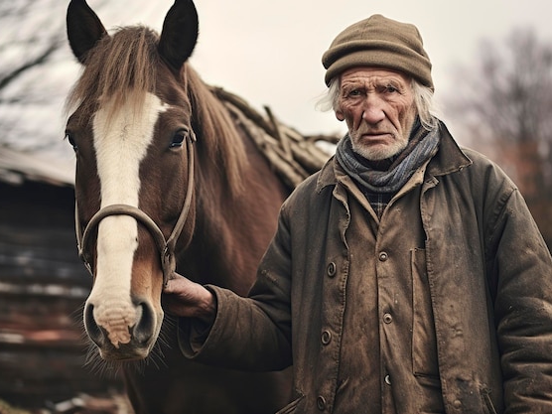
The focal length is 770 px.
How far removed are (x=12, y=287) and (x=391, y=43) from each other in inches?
220

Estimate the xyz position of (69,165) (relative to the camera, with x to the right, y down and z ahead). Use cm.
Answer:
(-263, -53, 988)

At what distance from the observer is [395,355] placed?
2195 mm

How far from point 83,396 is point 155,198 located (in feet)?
16.9

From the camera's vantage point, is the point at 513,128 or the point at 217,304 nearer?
the point at 217,304

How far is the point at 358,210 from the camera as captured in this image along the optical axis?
2412 millimetres

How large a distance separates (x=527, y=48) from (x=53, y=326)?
27752 millimetres

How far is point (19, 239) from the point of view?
7156mm

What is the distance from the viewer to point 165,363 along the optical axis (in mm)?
3083

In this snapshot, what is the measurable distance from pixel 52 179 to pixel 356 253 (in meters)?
4.85

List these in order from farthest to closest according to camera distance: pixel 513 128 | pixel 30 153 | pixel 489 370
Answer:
1. pixel 513 128
2. pixel 30 153
3. pixel 489 370

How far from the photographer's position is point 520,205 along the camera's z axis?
89.2 inches

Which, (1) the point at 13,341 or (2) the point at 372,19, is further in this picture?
(1) the point at 13,341

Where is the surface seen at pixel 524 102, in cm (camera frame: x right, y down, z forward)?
(939, -394, 2919)

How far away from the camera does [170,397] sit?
3.11 meters

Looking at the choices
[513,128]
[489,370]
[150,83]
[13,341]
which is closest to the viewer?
[489,370]

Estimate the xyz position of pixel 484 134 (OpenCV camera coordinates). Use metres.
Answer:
(7.72, -2.68, 28.56)

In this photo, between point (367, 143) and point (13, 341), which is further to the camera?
point (13, 341)

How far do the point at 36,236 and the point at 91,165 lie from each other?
5117 millimetres

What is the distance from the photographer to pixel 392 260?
7.52ft

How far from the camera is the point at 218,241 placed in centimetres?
316

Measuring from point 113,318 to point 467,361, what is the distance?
3.24 ft

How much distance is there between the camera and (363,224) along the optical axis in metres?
2.39
